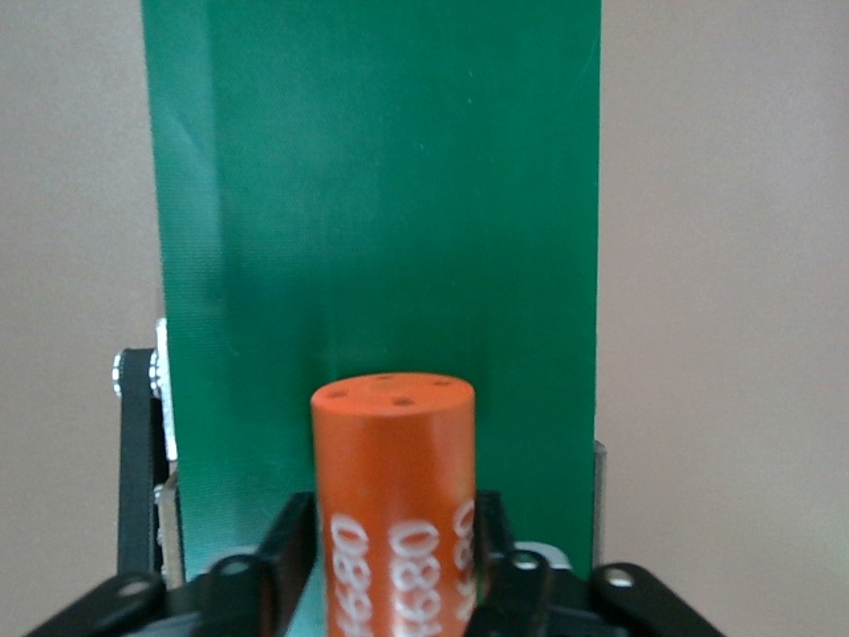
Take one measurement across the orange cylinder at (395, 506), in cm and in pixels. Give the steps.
Physical span ≈ 4.0 cm
Edge pixels: (319, 513), (474, 500)
Span in the image = √((474 − 319)² + (513 − 500)²) = 156 px
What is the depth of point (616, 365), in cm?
27.2
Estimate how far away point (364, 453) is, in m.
0.121
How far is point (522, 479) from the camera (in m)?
0.190
